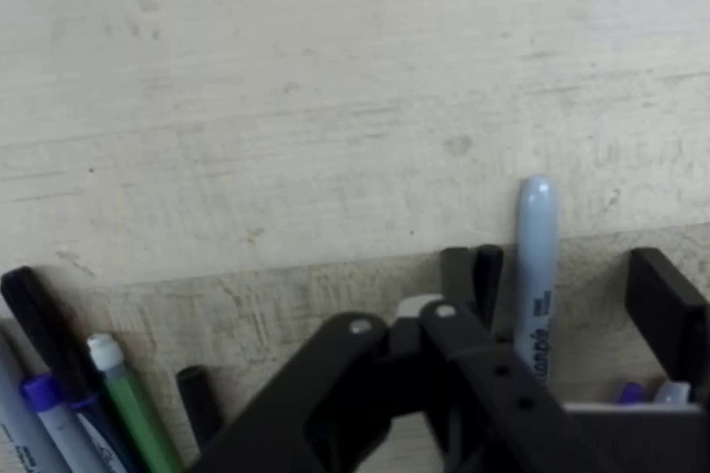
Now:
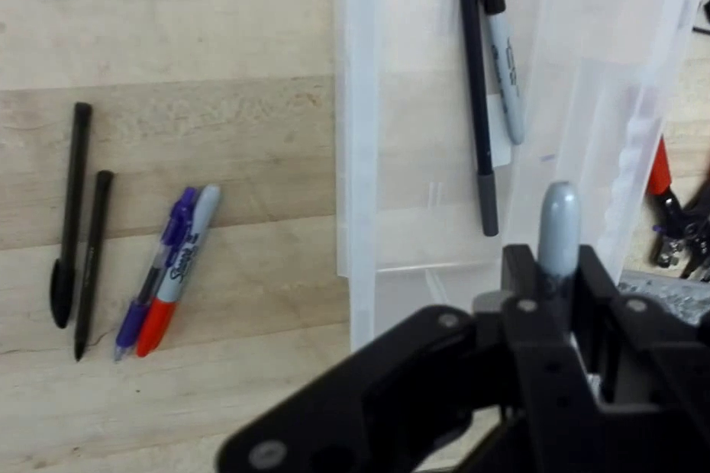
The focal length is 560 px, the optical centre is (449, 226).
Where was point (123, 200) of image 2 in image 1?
hidden
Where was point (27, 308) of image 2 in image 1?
out of view
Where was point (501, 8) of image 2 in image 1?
out of view
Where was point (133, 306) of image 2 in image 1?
out of view
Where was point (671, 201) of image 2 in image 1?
out of view
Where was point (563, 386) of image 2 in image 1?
on the gripper
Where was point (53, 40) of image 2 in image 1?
[540, 159]
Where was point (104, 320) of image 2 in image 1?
out of view
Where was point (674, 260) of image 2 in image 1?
out of view
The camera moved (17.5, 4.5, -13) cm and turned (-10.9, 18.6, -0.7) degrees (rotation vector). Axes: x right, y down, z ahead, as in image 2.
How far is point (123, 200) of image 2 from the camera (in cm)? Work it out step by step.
Same point in image 1: hidden, so can't triangulate
Depth by eye ≈ 33.1 cm
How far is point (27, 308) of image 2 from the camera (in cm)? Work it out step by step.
Same point in image 1: out of view, so can't triangulate
Depth by eye ≈ 34.8 cm
